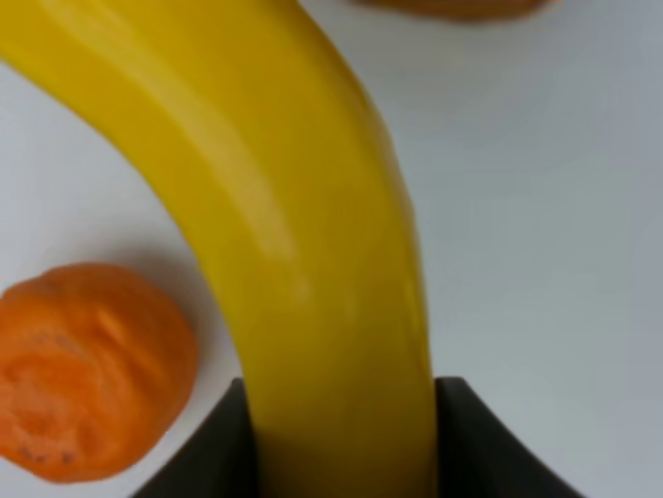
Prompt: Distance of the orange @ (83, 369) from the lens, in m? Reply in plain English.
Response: The camera is separated from the orange @ (83, 369) by 0.196 metres.

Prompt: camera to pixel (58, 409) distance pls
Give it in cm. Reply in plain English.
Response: Seen from the camera, pixel (58, 409) lies at a depth of 19.8 centimetres.

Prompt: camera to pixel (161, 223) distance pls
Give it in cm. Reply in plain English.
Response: In this image, the depth of pixel (161, 223) is roughly 24.1 centimetres.

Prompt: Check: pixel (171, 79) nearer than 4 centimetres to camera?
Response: no

